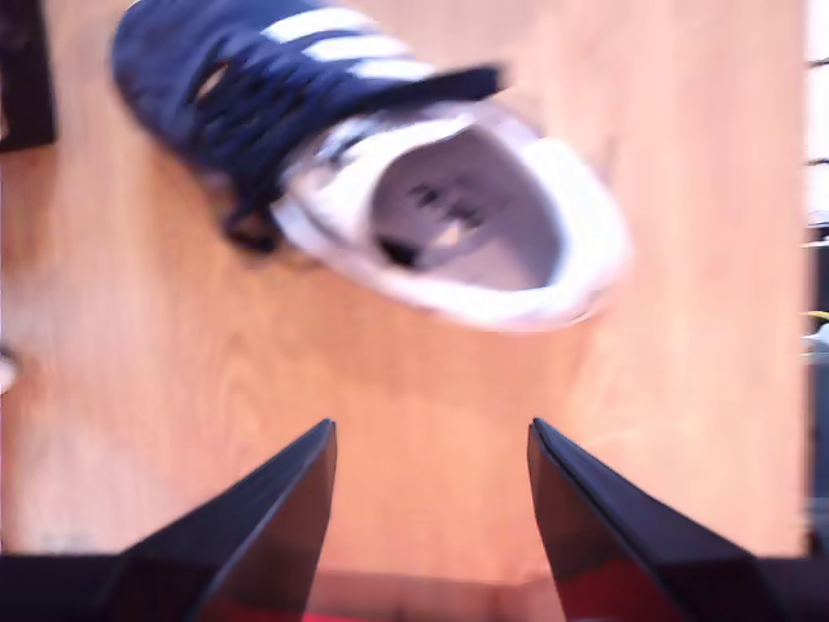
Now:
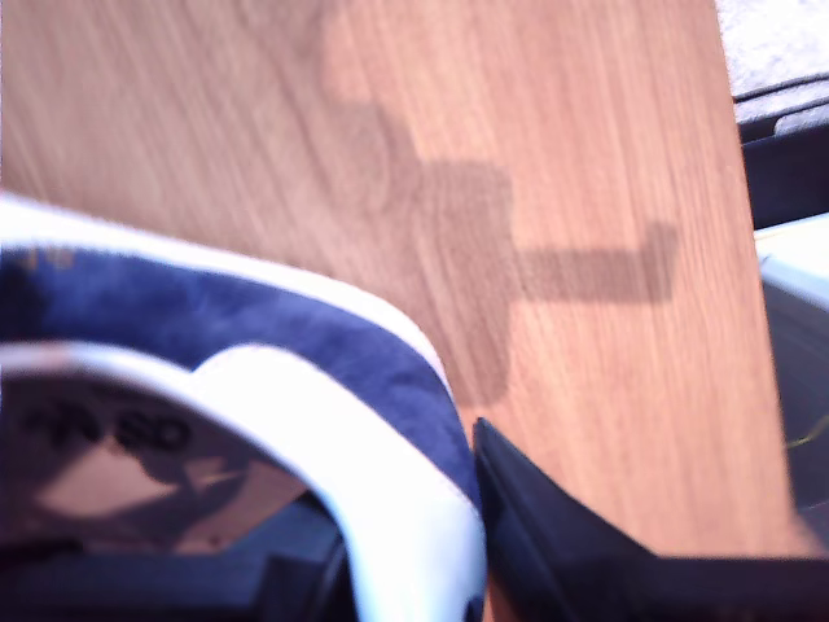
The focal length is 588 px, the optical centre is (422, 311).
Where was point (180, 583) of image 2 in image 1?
on the gripper
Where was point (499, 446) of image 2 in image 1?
on the gripper
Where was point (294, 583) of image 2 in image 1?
on the gripper
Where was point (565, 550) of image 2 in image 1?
on the gripper
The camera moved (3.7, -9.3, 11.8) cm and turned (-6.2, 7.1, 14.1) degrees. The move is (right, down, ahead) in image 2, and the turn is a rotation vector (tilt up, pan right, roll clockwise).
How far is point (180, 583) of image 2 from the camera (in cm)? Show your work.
Same point in image 1: it moves with the camera, so can't triangulate
Depth ≈ 5.5 cm
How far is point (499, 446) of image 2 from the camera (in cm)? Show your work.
Same point in image 1: it moves with the camera, so can't triangulate
Depth ≈ 11.5 cm
